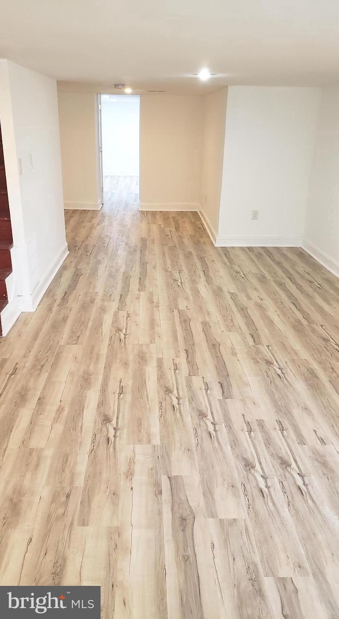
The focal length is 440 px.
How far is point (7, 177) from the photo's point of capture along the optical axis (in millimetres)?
3352

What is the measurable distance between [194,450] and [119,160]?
37.6 ft

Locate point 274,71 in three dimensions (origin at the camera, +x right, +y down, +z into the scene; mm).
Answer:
(834, -1884, 3521)

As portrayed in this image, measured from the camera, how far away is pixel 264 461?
2176 mm

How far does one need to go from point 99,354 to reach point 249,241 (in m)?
3.38

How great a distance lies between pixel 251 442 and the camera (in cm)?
231

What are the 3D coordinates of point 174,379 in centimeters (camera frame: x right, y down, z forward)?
(3, 45, 284)

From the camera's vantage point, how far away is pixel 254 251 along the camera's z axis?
5.67 meters

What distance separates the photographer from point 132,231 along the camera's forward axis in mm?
6531

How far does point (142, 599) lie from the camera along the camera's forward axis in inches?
60.4

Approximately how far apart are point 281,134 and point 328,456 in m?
4.27

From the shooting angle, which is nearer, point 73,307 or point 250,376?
point 250,376

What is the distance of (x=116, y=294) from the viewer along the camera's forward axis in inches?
165

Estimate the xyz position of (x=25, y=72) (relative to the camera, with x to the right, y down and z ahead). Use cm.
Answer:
(-114, -187, 351)

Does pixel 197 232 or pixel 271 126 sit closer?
pixel 271 126

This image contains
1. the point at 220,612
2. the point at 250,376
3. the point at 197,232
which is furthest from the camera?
the point at 197,232

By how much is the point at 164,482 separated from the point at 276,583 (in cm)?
63

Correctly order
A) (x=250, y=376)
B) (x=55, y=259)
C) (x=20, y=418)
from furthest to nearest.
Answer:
(x=55, y=259), (x=250, y=376), (x=20, y=418)

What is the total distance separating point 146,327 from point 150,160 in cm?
506

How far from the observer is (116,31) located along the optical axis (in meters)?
2.03

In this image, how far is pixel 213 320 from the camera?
3.71 metres

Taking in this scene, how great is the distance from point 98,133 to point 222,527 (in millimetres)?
7217

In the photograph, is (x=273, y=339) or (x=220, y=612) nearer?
(x=220, y=612)
